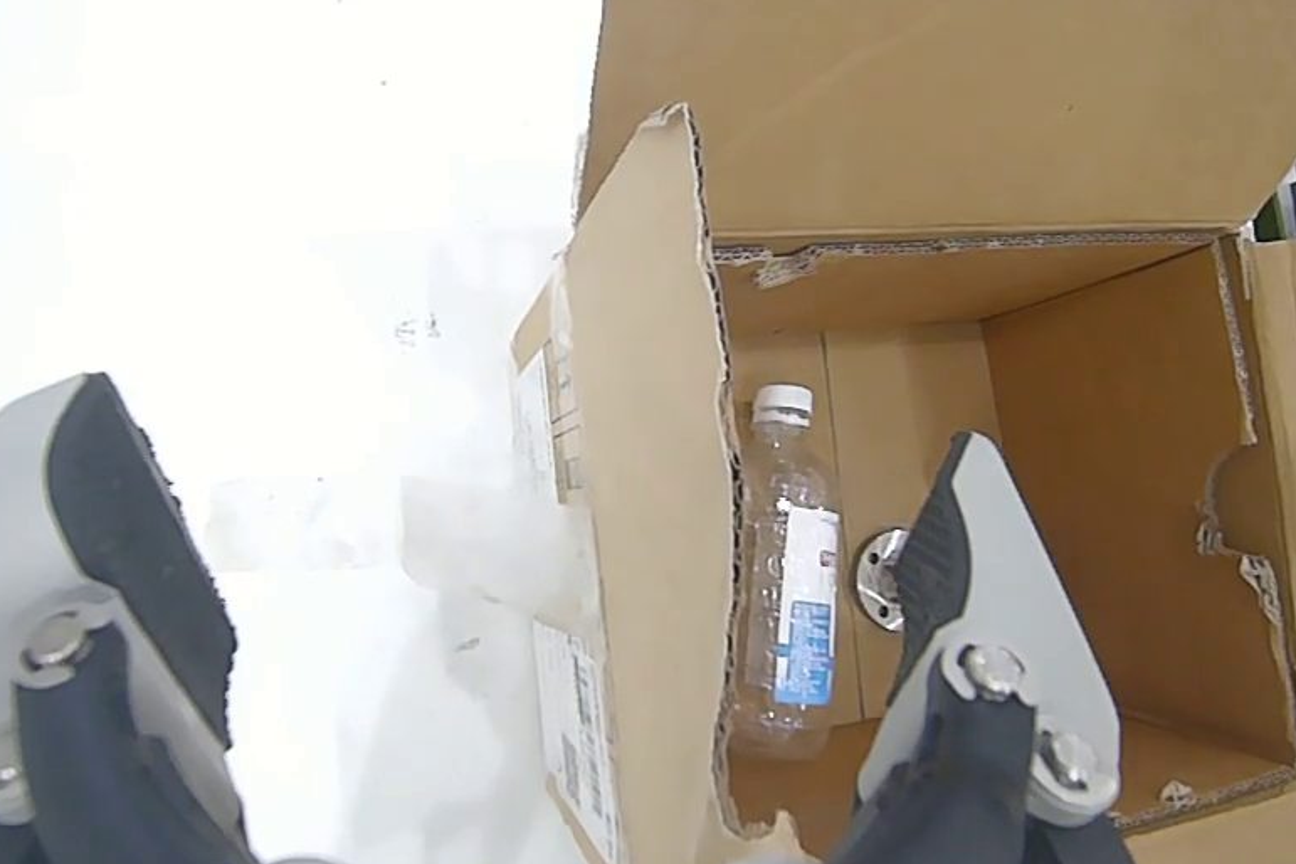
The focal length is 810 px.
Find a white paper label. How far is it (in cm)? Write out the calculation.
Location: (809, 533)
Edges: (802, 705), (814, 510)
Span in the image = √((814 - 802)² + (705 - 510)²) = 195 px
Physical span ≈ 9.2 cm
Depth = focal length · physical span / span in the image = 810 · 9.2 / 195 = 38.2 cm
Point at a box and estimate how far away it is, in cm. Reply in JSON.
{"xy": [935, 152], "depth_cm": 28.7}
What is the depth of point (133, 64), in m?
0.42
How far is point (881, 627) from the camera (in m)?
0.45
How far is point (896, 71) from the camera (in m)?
0.26
